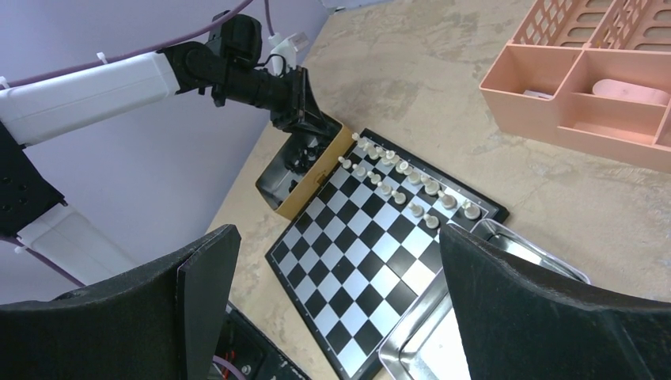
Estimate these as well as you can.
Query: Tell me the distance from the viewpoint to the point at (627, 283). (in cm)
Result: 30.7 centimeters
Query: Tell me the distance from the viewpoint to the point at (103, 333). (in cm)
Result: 6.5 centimeters
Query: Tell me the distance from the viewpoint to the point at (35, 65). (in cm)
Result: 55.6 centimeters
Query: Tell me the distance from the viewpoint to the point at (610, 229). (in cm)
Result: 33.1 centimeters
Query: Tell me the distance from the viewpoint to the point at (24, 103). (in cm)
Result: 34.3 centimeters
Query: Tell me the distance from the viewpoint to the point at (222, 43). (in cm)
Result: 47.7 centimeters
